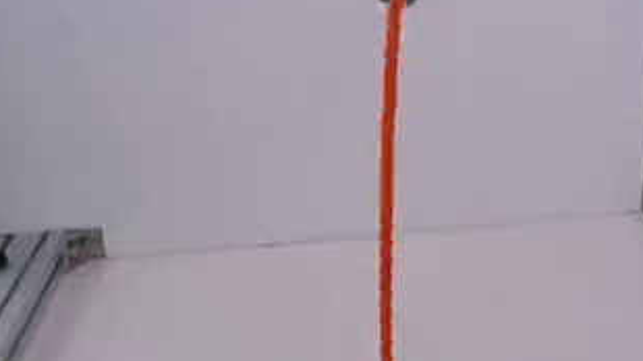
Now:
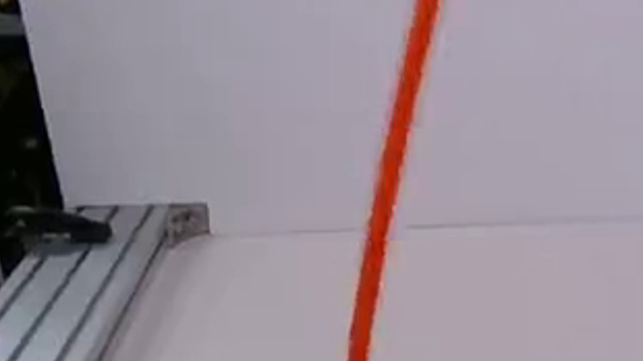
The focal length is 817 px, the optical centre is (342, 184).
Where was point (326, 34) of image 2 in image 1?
[212, 61]
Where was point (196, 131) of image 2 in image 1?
[89, 157]
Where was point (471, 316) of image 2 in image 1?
[356, 320]
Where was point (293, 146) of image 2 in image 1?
[184, 168]
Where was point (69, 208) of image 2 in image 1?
out of view
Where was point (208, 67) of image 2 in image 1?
[99, 95]
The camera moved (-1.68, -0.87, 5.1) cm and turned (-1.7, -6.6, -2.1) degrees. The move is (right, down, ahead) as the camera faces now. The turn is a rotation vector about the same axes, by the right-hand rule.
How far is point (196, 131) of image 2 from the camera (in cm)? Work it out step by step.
Same point in image 1: (89, 157)
Lens distortion: small
Without the rotation = (89, 157) rotated by (1.7, 6.6, 2.1) degrees = (190, 126)
Parallax in x = 190 − 196 = -6 px, too small to triangulate
Depth by eye ≈ 84.7 cm
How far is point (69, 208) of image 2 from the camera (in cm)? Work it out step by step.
Same point in image 1: out of view, so can't triangulate
Depth by eye ≈ 89.1 cm
